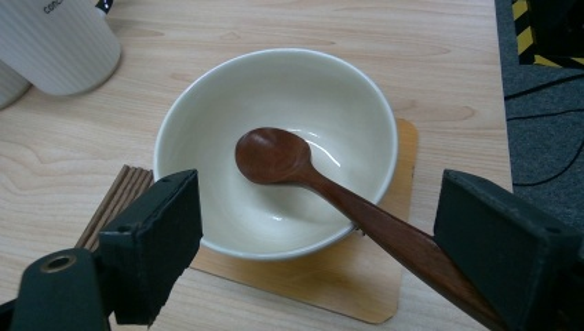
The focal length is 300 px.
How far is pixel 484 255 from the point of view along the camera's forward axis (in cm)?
7.2

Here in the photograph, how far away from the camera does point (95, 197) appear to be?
0.223m

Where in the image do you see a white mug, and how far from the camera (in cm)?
(58, 42), 23.3 cm

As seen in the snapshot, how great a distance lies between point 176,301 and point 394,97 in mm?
211

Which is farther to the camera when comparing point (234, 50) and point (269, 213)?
point (234, 50)

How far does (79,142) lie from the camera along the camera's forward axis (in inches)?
9.84

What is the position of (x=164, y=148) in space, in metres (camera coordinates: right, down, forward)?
(-0.066, -0.009, 0.155)

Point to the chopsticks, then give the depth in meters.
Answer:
[113,200], 0.217 meters

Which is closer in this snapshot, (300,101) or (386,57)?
(300,101)

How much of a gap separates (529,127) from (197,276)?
1040 mm

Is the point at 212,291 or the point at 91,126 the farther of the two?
the point at 91,126

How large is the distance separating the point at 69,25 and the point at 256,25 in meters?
0.156

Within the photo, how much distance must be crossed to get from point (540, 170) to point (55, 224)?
1.041 m

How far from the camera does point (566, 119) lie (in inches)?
34.31

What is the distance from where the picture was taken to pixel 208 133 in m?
0.183

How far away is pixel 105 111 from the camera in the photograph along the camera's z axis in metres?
0.264

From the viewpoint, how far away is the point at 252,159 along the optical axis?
0.174 m

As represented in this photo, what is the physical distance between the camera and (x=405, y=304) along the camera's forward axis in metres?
0.167

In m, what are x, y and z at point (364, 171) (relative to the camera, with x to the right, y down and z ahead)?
(0.042, 0.004, 0.170)
